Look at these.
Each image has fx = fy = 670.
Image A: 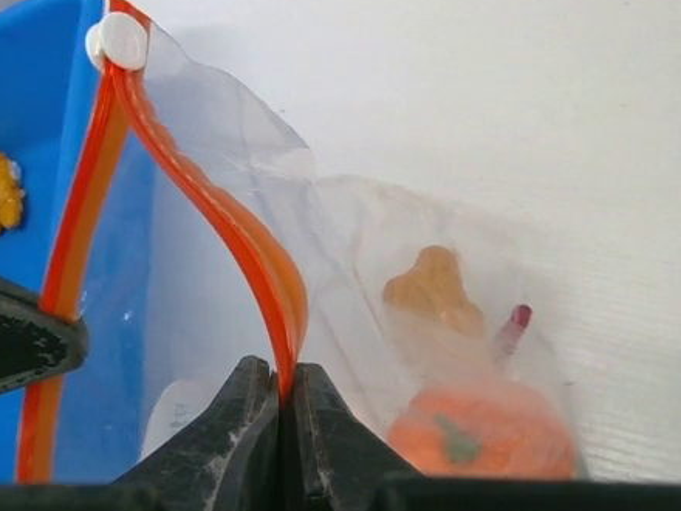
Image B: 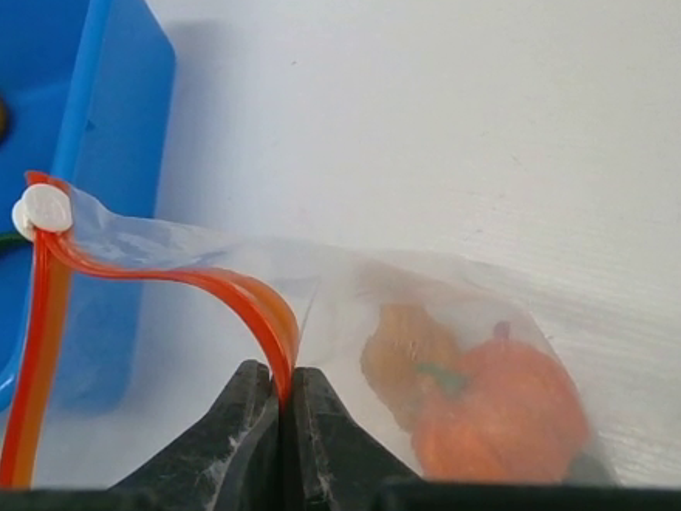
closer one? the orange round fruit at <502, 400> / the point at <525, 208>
Looks like the orange round fruit at <502, 400>.
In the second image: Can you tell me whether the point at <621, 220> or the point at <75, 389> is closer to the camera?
The point at <621, 220> is closest.
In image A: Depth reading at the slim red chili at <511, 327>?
Somewhere near 39.4 centimeters.
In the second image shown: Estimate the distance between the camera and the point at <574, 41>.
Looks like 45.3 centimeters.
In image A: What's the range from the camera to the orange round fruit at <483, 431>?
Roughly 36.5 centimeters.
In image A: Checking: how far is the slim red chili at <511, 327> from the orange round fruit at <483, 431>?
6.5 centimeters
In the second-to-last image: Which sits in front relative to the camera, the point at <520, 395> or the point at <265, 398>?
The point at <265, 398> is in front.
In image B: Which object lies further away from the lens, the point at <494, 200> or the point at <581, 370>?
The point at <494, 200> lies farther out.
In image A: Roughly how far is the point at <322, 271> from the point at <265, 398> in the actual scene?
Roughly 32.0 centimeters.
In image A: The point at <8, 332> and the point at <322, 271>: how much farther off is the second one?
Around 25.6 centimeters deeper.
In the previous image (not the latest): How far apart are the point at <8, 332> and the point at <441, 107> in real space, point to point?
Best guess: 36.3 centimeters.
